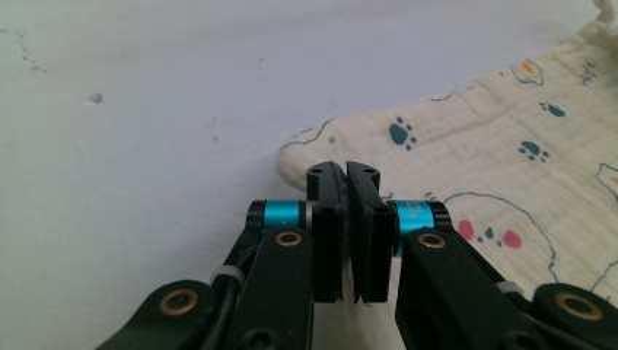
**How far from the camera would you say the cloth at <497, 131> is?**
I'd estimate 0.180 meters.

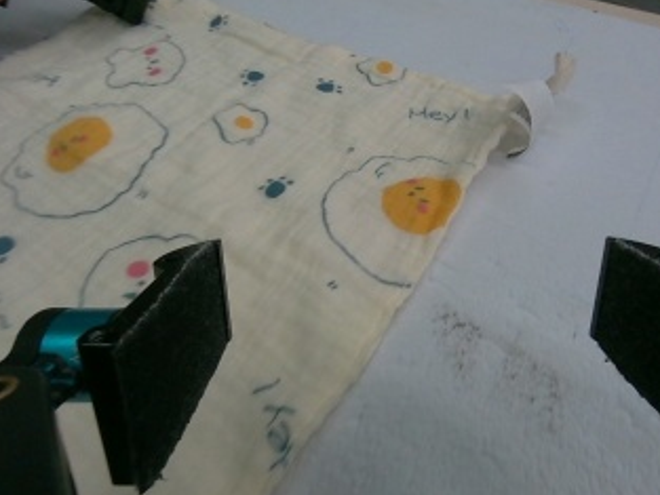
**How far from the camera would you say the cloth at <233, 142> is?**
I'd estimate 0.233 meters.

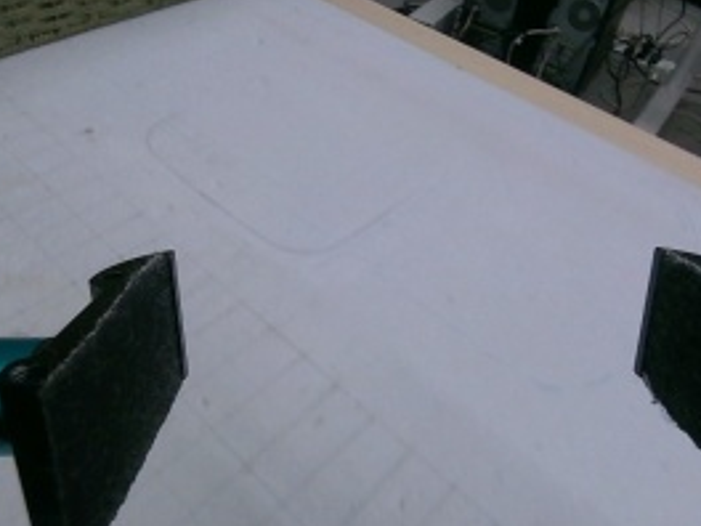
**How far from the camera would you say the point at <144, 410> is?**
I'd estimate 0.083 meters.

